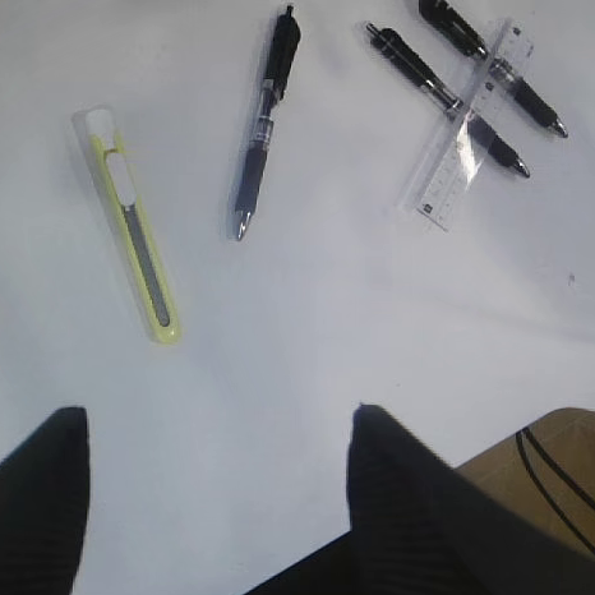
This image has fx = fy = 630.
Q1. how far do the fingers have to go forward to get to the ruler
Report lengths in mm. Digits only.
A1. 306

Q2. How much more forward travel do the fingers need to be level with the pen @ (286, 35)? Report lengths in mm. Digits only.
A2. 300

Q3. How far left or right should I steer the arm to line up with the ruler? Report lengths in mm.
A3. right 151

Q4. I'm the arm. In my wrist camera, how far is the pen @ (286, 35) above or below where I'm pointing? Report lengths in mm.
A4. up 77

